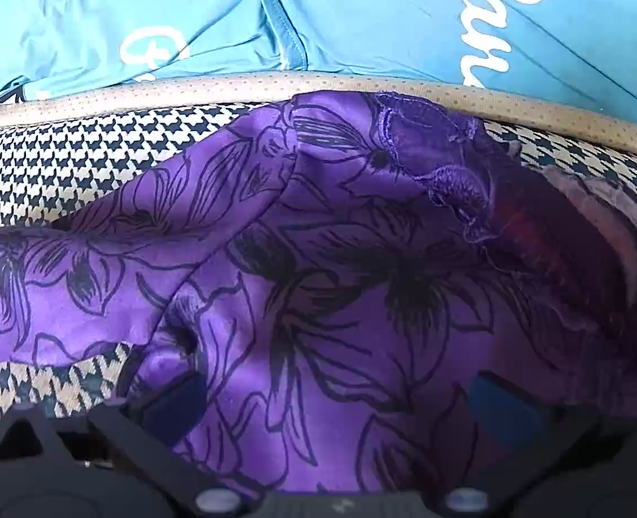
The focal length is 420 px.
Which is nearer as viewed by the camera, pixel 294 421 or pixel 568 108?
pixel 294 421

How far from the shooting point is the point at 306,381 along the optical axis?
150mm

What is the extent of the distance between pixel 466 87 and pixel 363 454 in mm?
260

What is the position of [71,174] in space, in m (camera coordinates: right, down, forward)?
(-0.198, -0.069, 0.291)

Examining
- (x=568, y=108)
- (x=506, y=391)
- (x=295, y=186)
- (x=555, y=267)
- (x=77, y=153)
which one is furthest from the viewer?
(x=77, y=153)

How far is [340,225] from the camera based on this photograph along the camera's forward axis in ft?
0.640

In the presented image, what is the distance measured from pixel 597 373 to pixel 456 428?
0.071 metres

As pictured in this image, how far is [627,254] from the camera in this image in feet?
0.534

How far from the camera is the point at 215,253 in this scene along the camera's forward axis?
0.182 meters

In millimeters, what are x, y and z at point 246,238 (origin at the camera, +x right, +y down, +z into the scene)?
(-33, -9, 189)

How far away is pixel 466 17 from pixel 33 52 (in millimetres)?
435

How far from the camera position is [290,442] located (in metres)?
0.148

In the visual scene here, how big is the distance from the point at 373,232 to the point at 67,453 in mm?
157

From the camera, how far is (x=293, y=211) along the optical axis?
20.5 cm

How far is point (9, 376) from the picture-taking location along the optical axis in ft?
0.638

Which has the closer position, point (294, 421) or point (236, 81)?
point (294, 421)

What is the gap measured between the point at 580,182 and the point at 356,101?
131mm

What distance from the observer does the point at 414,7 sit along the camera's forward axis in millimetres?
261

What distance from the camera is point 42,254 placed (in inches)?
6.88

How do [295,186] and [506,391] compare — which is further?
[295,186]

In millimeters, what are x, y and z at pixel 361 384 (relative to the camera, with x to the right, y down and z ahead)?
(15, 45, 148)

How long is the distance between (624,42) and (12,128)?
1.964 feet

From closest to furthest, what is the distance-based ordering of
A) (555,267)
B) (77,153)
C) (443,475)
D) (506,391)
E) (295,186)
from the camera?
(506,391) → (443,475) → (555,267) → (295,186) → (77,153)
